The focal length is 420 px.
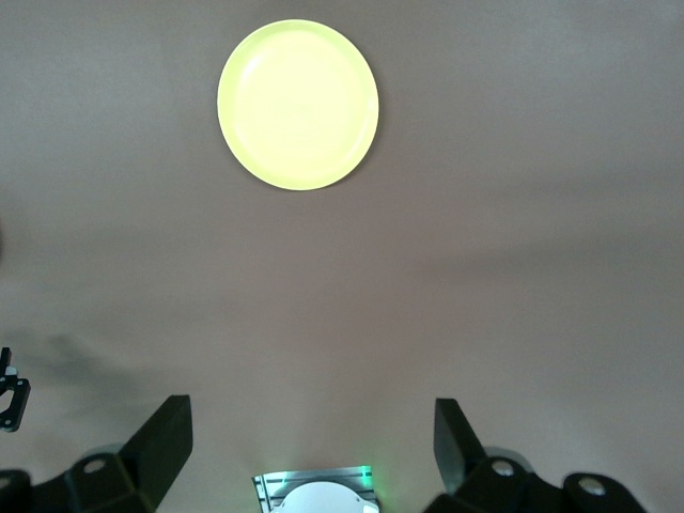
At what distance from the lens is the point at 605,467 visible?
64.8 cm

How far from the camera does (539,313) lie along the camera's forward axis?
56.6 cm

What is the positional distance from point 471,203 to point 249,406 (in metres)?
0.433

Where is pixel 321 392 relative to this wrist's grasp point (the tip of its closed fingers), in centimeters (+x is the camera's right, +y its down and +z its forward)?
(-2.4, 13.9, 44.7)

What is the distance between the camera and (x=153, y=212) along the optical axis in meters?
0.527

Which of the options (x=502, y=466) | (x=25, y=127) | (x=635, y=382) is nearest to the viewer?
(x=502, y=466)

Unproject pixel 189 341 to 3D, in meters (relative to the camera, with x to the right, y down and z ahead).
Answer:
(-0.220, 0.118, 0.586)

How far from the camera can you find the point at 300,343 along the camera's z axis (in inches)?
23.03

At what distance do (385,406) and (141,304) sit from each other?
37.9 centimetres

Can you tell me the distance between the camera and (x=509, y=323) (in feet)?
1.875

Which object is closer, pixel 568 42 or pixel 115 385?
pixel 568 42

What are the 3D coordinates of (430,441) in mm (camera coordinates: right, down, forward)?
(132, 284, 637)

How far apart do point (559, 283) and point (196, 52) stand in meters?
0.538

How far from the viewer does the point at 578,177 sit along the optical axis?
19.98 inches

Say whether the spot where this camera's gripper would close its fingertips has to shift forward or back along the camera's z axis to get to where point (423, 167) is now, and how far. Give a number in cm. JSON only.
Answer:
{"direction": "forward", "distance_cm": 34.2}

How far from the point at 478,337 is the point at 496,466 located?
19.70 inches

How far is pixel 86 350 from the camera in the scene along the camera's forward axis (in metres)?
0.591

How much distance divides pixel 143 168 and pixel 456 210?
1.294 ft

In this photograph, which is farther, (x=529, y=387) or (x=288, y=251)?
(x=529, y=387)

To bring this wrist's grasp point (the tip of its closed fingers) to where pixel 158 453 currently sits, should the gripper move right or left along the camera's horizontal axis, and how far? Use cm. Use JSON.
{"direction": "left", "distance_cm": 4.5}

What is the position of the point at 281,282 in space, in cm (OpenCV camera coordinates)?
(-8.5, 3.3, 55.6)

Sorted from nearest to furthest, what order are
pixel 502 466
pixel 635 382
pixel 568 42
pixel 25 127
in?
pixel 502 466
pixel 568 42
pixel 25 127
pixel 635 382

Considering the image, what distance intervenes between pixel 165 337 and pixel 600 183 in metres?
0.612

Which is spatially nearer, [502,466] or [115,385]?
[502,466]

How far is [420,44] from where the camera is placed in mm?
463

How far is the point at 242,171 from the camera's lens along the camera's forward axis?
0.511 m

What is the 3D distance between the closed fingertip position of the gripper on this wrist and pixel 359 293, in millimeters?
398
